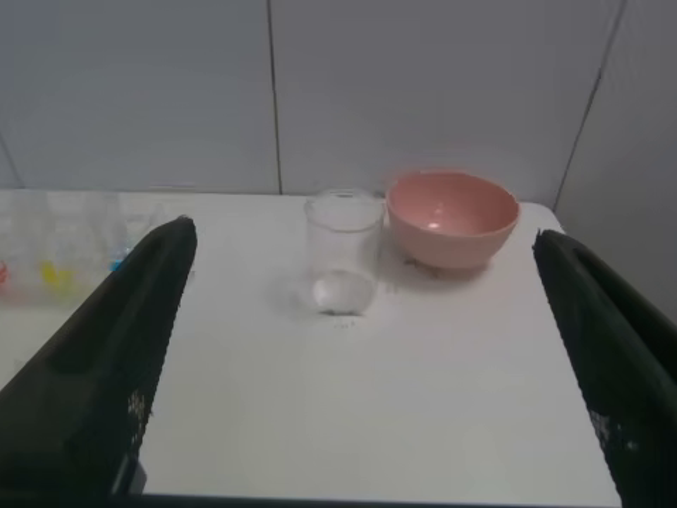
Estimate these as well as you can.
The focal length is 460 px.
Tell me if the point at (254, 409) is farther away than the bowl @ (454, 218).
No.
